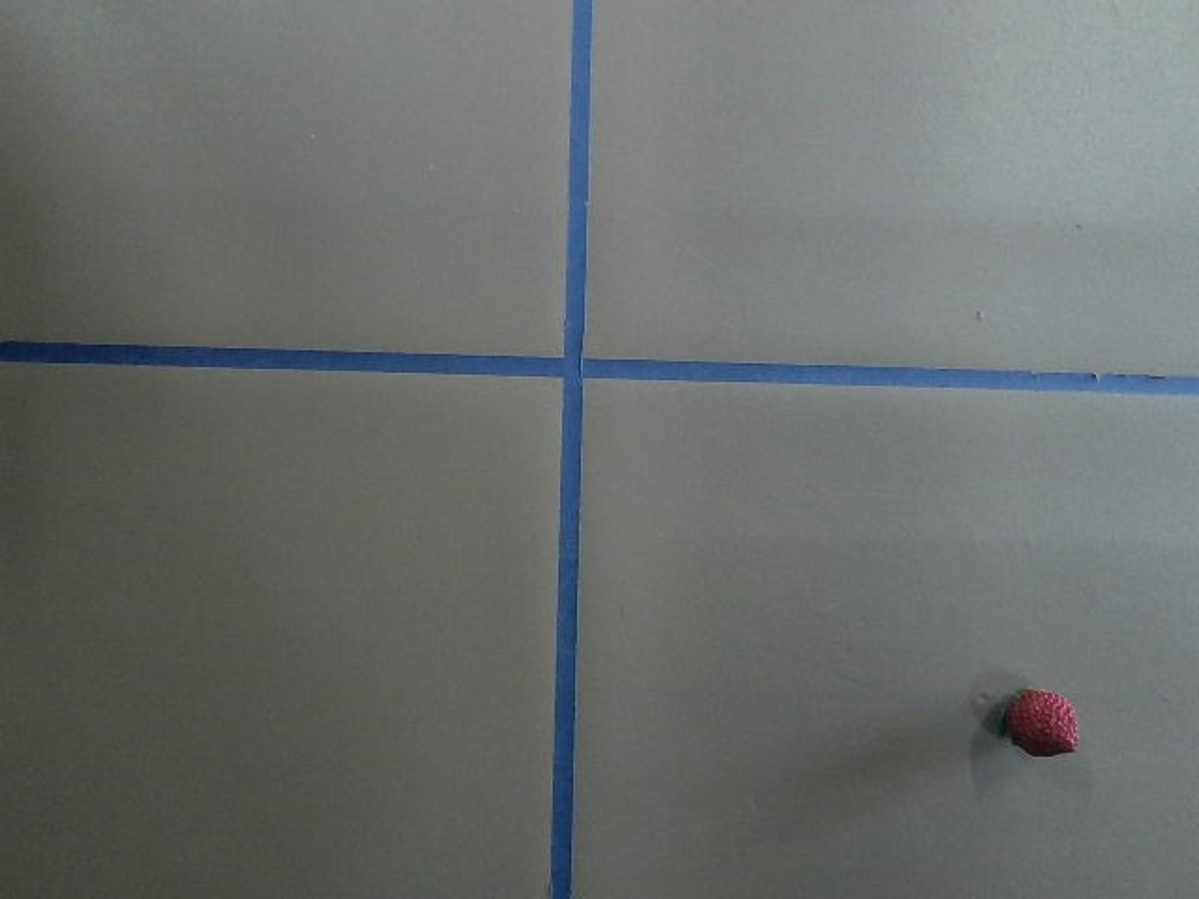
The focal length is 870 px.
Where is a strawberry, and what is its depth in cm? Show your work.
Position in the image: (1042, 720)
Endpoints: (1041, 692), (1041, 755)
Span in pixels = 755 - 692 = 63 px
Real span ≈ 2.9 cm
Depth = focal length * real span / span in pixels = 870 * 2.9 / 63 = 40.0 cm
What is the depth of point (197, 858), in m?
0.413
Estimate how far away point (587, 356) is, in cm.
43.6
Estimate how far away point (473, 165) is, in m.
0.440
